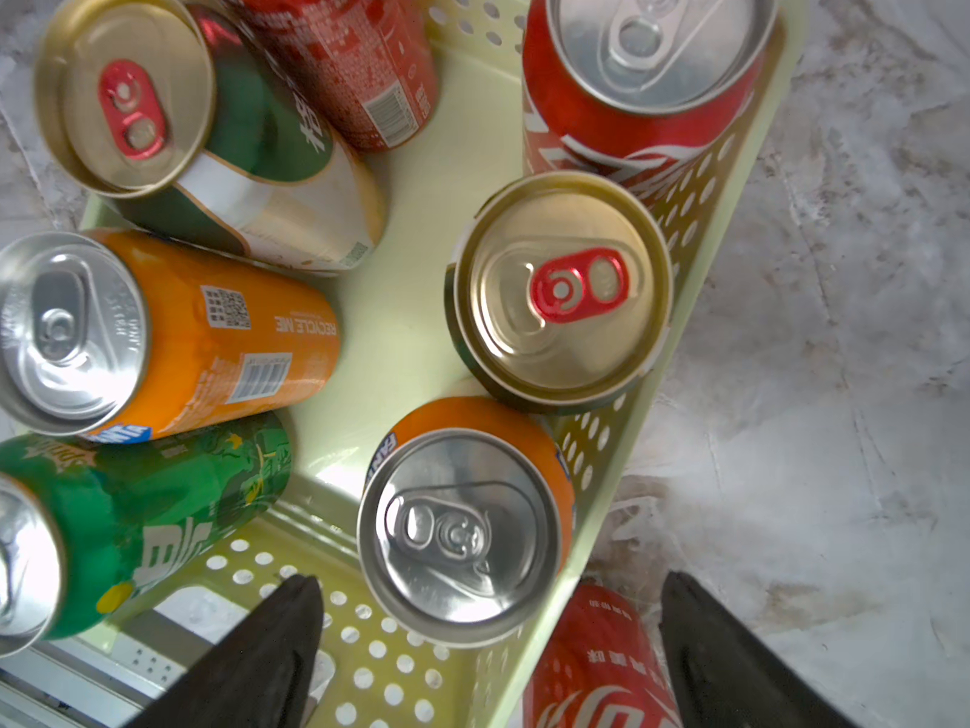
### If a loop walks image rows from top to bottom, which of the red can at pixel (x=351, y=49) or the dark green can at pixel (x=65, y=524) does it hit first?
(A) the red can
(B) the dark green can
(A)

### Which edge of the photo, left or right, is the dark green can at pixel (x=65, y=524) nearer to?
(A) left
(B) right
(A)

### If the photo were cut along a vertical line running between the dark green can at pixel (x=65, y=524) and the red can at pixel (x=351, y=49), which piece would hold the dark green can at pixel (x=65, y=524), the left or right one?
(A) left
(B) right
(A)

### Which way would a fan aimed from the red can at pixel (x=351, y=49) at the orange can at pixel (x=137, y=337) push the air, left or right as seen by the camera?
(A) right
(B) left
(B)

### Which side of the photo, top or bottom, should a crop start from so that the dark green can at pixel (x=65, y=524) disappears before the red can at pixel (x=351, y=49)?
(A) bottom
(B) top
(A)

